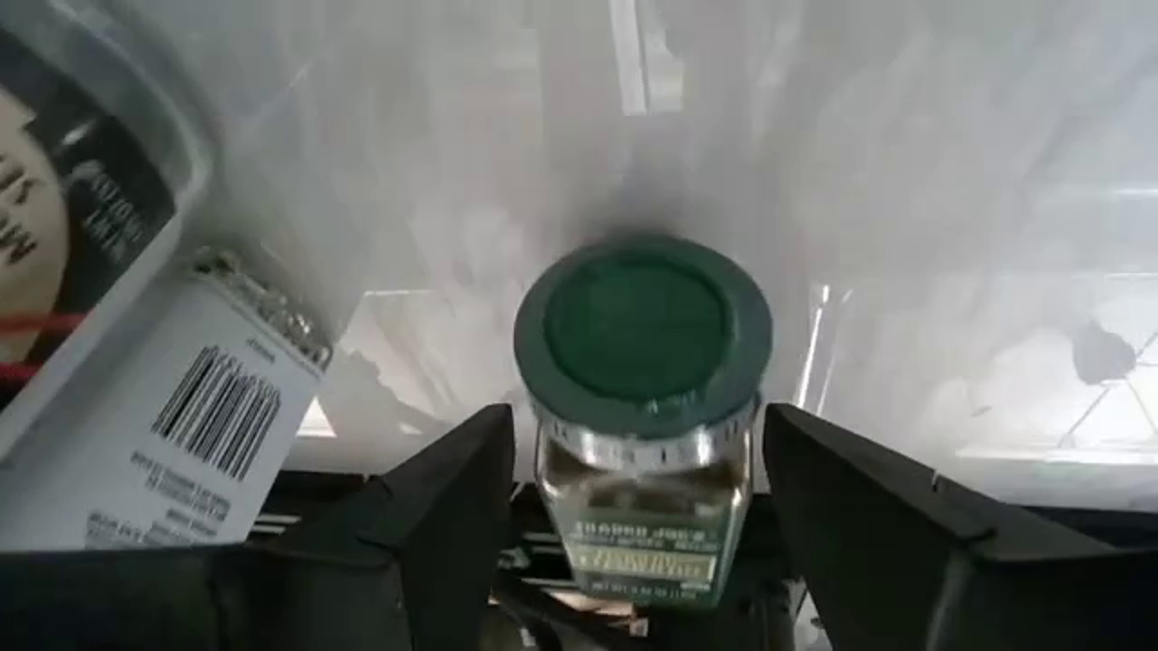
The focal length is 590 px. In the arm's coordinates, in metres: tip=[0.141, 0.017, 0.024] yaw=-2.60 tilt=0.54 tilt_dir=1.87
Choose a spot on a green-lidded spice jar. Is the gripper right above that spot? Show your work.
Green-lidded spice jar: at (646, 407)
Spot straight below the gripper: (646, 425)
Gap right in the image ≈ 0.000 m
Gap up in the image ≈ 0.019 m
Image right, in the arm's axes = (cos(yaw), sin(yaw)) = (cos(-2.60), sin(-2.60)) = (-0.857, -0.516)
Image up, in the arm's axes = (-sin(yaw), cos(yaw)) = (0.516, -0.857)
Move = gap right × image right + gap up × image up = 0.000 × (-0.857, -0.516) + 0.019 × (0.516, -0.857) = (0.010, -0.016) m
Target = tip + move = (0.141, 0.017) + (0.010, -0.016) = (0.151, 0.001) m
Length of the move = √(0.010² + (-0.016)²) = 0.019 m
Lined up (within 0.02 m)? 0.019 < 0.02, so yes
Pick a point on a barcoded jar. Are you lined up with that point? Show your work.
Barcoded jar: at (172, 416)
Spot straight below the gripper: (646, 425)
Gap right in the image ≈ -0.097 m
Gap up in the image ≈ -0.007 m
Image right, in the arm's axes = (cos(yaw), sin(yaw)) = (cos(-2.60), sin(-2.60)) = (-0.857, -0.516)
Image up, in the arm's axes = (-sin(yaw), cos(yaw)) = (0.516, -0.857)
Move = gap right × image right + gap up × image up = -0.097 × (-0.857, -0.516) + (-0.007) × (0.516, -0.857) = (0.080, 0.056) m
Target = tip + move = (0.141, 0.017) + (0.080, 0.056) = (0.221, 0.073) m
Length of the move = √(0.080² + 0.056²) = 0.098 m
Lined up (within 0.02 m)? 0.098 ≥ 0.02, so no
